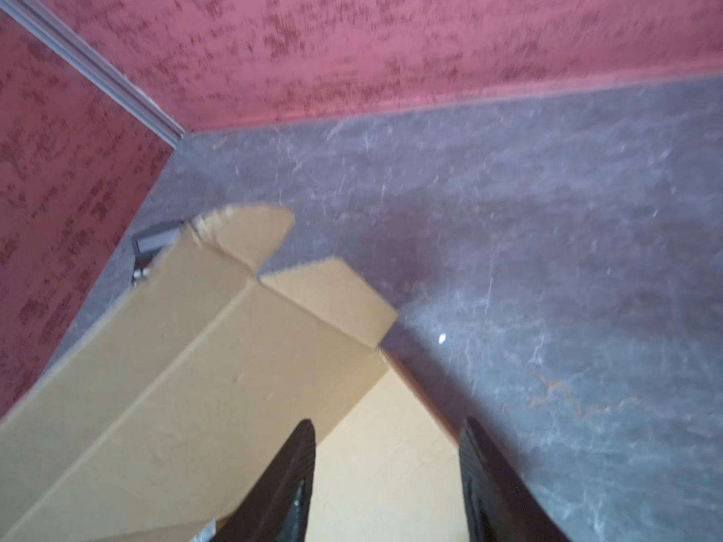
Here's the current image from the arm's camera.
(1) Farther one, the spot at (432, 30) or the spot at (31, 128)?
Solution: I think the spot at (31, 128).
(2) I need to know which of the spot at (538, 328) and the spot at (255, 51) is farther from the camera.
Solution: The more distant is the spot at (255, 51).
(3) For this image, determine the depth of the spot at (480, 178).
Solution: That's 32.9 cm.
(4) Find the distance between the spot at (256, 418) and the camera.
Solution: I'd estimate 22.6 cm.
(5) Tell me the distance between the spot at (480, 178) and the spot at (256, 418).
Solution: Straight line: 30.3 cm.
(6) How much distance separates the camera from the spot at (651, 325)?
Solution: I'd say 21.7 cm.
